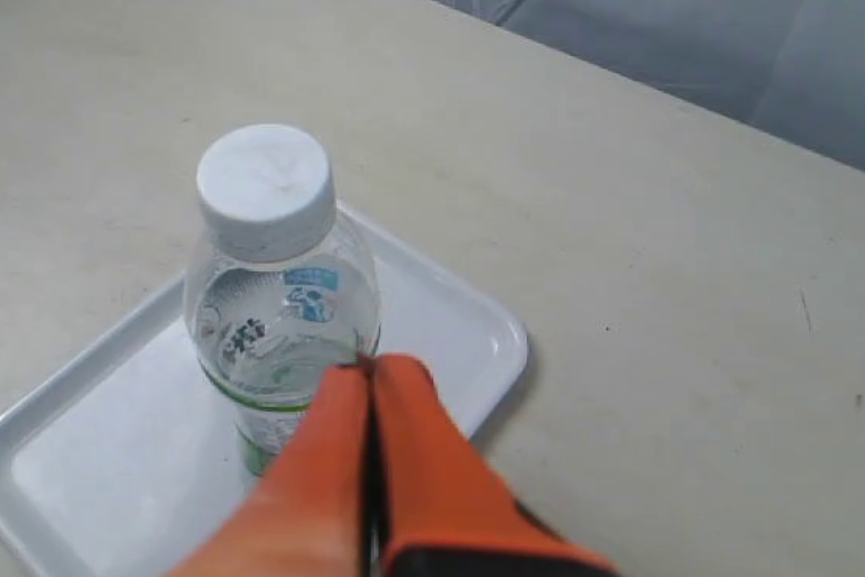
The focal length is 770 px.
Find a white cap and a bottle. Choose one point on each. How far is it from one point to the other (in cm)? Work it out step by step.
White cap: at (265, 175), depth ≈ 22.4 cm
Bottle: at (282, 303), depth ≈ 26.2 cm
Gap across the image ≈ 4.2 cm
Depth gap = 26.2 - 22.4 = 3.8 cm
Straight-line distance = sqrt(gap across the image^2 + depth gap^2) = sqrt(4.2^2 + 3.8^2) = 5.7 cm
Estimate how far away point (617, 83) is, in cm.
61.9
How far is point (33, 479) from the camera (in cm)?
41.0
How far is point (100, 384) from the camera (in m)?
0.445
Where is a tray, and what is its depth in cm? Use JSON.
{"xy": [109, 471], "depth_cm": 41.2}
